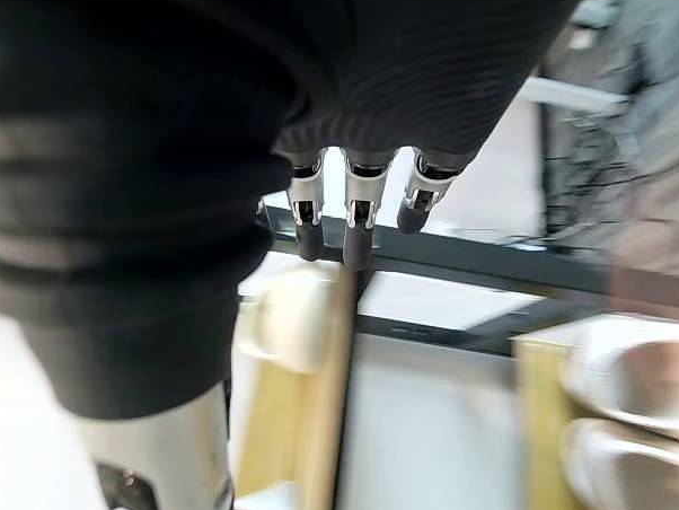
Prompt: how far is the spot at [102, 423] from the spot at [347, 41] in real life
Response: ~0.093m

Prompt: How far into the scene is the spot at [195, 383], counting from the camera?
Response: 0.073m.

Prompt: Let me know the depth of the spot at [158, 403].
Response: The depth is 0.072m.

